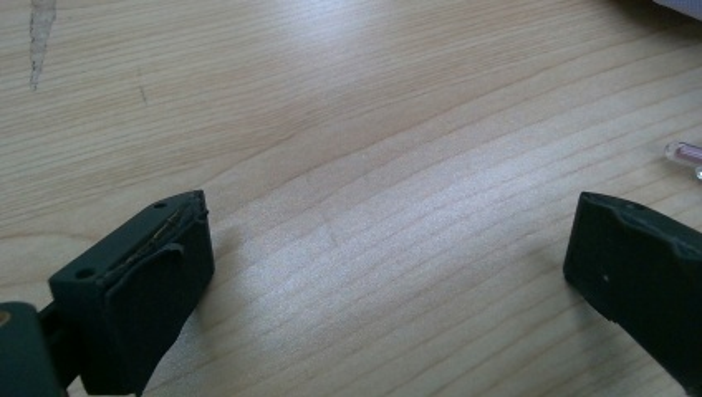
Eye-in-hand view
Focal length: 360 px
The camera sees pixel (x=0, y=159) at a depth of 11.0 cm.
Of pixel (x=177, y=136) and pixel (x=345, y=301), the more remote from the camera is pixel (x=177, y=136).
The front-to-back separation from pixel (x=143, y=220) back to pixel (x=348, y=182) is 3.6 cm.
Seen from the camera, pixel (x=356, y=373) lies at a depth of 8.6 cm.
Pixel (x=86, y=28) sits 13.3 cm from the camera.
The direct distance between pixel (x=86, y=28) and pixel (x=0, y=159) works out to 5.7 cm.
